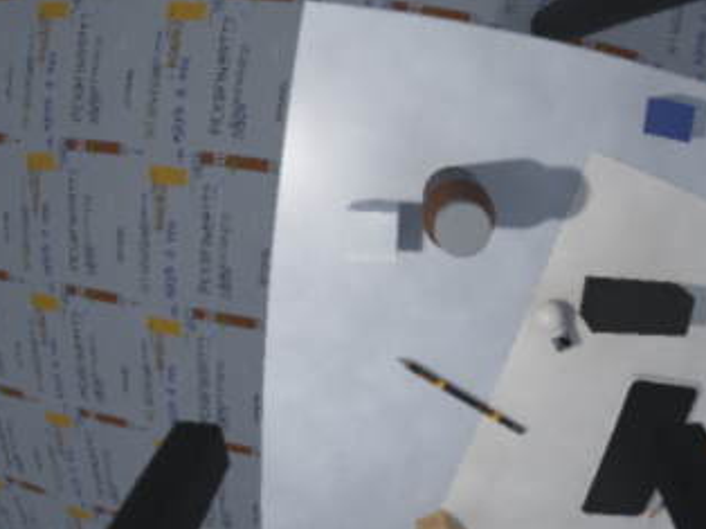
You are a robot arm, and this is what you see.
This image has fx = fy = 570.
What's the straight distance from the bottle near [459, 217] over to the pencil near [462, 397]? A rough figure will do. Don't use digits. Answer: nineteen centimetres
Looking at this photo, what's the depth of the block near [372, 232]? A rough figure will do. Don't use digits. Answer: thirty-eight centimetres
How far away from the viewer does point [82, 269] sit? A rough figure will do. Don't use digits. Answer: one hundred forty centimetres
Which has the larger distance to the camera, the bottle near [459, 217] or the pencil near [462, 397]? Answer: the pencil
